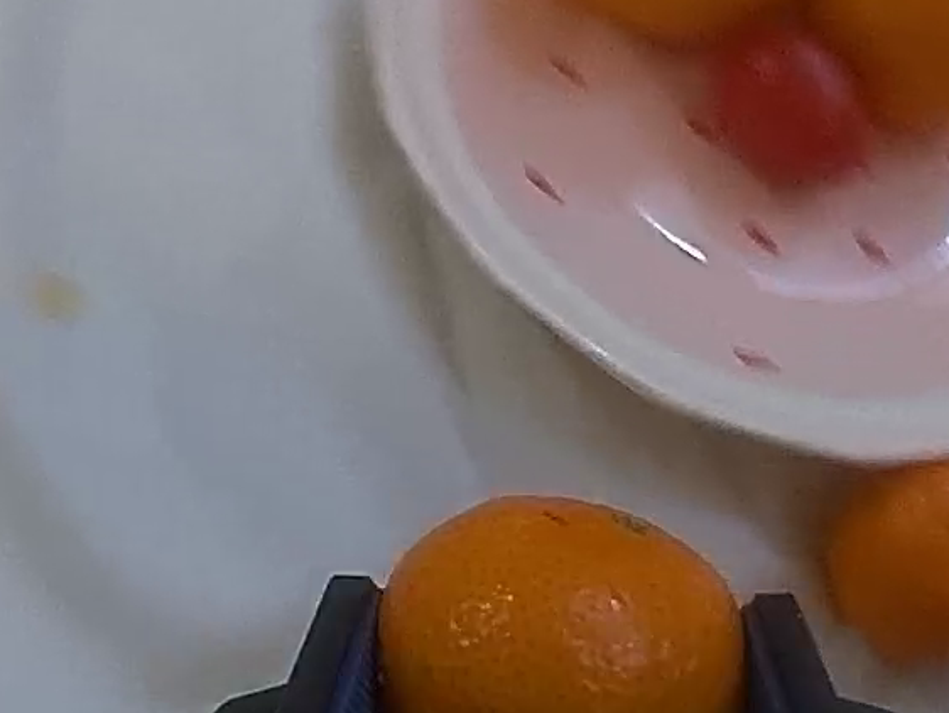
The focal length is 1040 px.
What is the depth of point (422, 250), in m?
0.203
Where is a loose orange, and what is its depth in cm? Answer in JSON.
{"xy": [943, 560], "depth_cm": 17.5}
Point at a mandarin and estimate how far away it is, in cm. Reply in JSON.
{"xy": [563, 686], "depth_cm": 9.7}
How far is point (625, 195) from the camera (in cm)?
22.7
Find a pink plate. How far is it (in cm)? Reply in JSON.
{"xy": [892, 353], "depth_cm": 21.5}
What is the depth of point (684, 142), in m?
0.235
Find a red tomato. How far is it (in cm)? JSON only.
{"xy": [786, 103], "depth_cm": 21.5}
